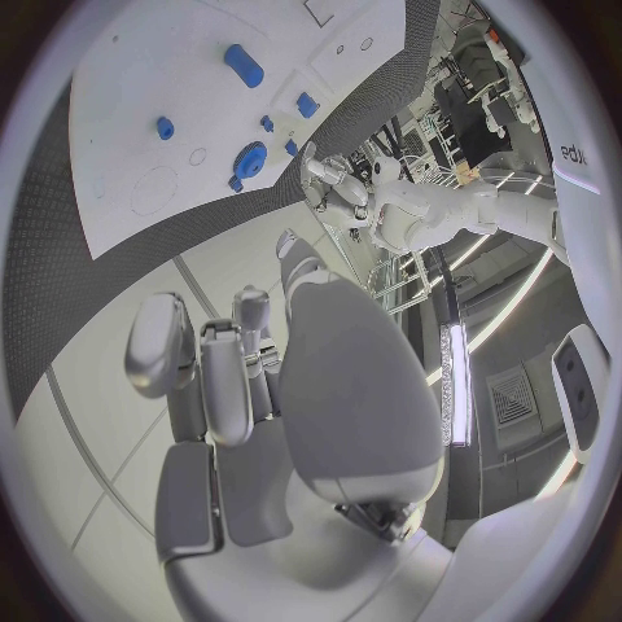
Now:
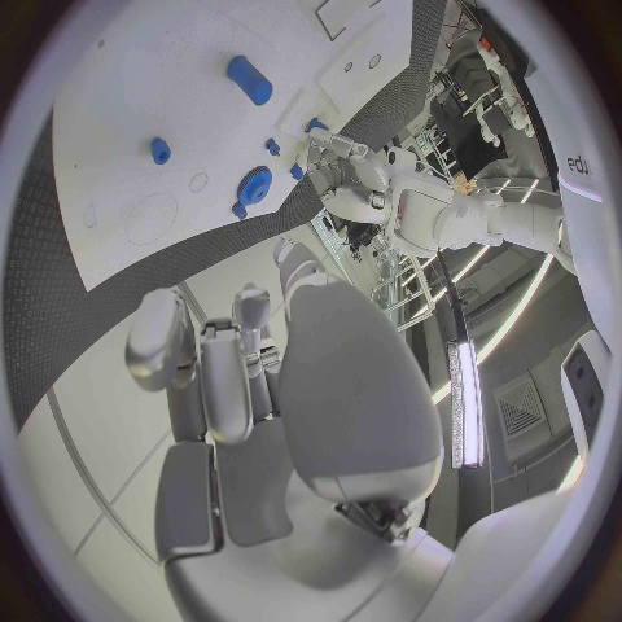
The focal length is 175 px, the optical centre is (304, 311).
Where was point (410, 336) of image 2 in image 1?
[406, 319]
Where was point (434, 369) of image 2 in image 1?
[428, 354]
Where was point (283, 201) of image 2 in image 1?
[278, 176]
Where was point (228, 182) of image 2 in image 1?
[225, 156]
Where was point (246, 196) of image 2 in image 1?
[242, 170]
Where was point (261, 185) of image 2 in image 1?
[256, 160]
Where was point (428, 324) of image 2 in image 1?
[424, 308]
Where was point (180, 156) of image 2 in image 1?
[182, 132]
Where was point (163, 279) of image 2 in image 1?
[164, 250]
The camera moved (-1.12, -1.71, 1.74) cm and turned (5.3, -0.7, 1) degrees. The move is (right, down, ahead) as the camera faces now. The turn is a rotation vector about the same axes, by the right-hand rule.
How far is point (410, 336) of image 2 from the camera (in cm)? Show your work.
Match in image 1: (406, 319)
Lens distortion: too large to triangulate
Estimated depth ≈ 252.9 cm
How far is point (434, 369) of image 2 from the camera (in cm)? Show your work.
Match in image 1: (428, 354)
Lens distortion: too large to triangulate
Estimated depth ≈ 202.6 cm
